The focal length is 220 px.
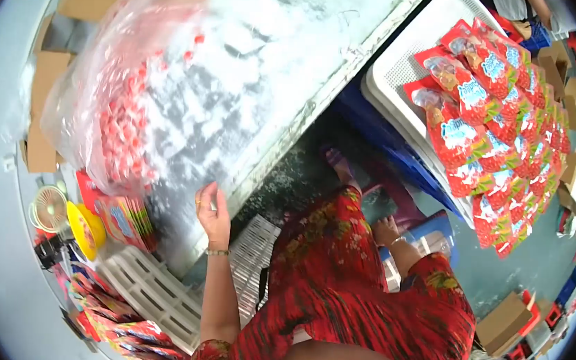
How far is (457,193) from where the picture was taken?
0.340m

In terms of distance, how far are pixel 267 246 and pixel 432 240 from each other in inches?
27.00

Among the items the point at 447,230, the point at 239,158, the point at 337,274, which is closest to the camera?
the point at 239,158

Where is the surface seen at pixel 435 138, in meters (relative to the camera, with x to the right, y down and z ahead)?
(0.298, -0.080, 0.353)

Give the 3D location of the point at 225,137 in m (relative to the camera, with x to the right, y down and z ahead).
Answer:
(-0.119, -0.080, 0.393)

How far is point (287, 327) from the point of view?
0.201 m

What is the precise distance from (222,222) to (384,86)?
0.403m

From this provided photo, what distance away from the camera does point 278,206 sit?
111.8 cm

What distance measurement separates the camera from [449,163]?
0.333 m

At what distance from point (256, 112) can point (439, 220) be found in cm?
58.5

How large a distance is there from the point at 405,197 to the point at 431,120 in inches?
16.07

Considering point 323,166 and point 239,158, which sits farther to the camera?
point 323,166

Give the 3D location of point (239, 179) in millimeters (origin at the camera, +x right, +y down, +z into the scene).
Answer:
(-93, -2, 409)

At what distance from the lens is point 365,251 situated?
0.470 m

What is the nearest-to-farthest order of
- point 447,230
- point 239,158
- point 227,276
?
point 227,276, point 239,158, point 447,230

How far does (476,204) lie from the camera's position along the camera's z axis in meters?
0.354

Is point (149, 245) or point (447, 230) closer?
point (149, 245)

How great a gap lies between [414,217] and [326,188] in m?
0.473

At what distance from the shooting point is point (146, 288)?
39.7 centimetres

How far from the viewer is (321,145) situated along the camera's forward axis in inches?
38.15

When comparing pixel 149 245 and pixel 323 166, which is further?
pixel 323 166

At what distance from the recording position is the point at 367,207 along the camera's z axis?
3.338 ft

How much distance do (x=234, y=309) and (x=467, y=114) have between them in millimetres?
598
